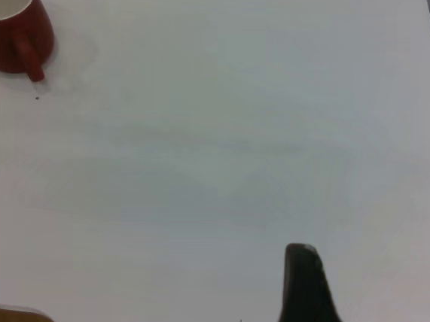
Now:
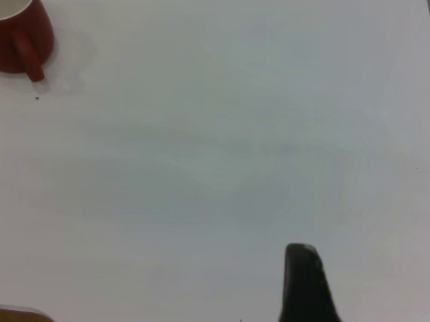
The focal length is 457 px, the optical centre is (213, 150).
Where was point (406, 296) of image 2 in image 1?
[406, 296]
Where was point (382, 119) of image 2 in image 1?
[382, 119]
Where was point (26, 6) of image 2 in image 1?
[26, 6]
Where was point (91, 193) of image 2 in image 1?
[91, 193]
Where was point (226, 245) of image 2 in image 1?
[226, 245]
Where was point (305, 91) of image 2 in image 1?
[305, 91]
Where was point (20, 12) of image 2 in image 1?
[20, 12]
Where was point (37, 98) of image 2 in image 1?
[37, 98]
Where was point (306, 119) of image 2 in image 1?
[306, 119]
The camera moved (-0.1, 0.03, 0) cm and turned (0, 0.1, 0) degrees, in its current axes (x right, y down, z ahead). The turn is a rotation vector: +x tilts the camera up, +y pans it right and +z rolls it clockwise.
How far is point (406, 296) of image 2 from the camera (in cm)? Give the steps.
In image 1: (406, 296)
Lens distortion: small
With the camera's turn undone = (406, 296) rotated by (0, -0.1, 0) degrees = (405, 296)
Shift in x = 405 - 406 = -1 px, too small to triangulate
Depth by eye ≈ 46.2 cm
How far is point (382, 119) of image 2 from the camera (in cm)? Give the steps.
In image 1: (382, 119)
Lens distortion: small
With the camera's turn undone = (382, 119) rotated by (0, -0.1, 0) degrees = (381, 119)
Shift in x = 381 - 382 = -1 px, too small to triangulate
Depth by eye ≈ 56.7 cm
